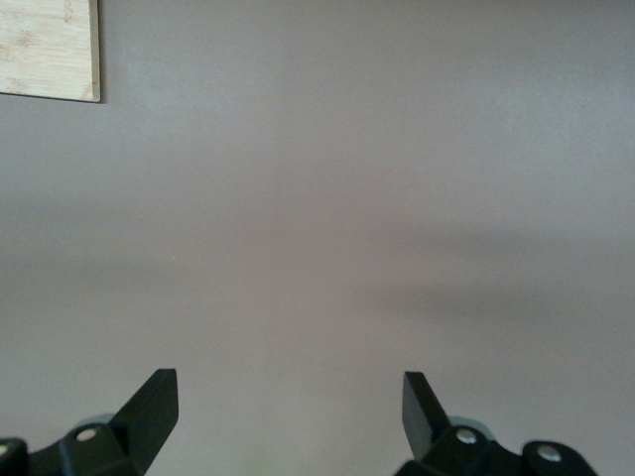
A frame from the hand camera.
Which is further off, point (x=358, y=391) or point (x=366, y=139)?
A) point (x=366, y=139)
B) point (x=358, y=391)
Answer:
B
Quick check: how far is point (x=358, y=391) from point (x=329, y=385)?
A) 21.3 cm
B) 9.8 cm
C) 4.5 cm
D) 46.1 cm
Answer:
C
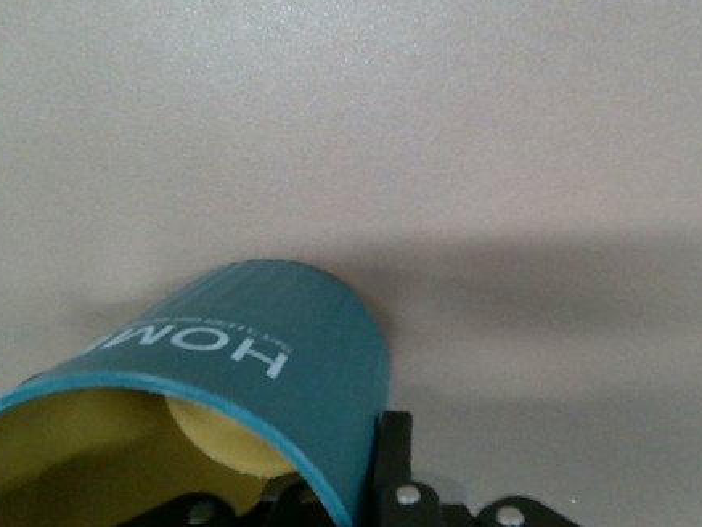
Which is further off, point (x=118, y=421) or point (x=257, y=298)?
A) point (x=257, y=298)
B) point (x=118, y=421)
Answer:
B
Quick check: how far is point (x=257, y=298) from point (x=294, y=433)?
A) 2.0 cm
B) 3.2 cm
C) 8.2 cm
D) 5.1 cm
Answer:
D
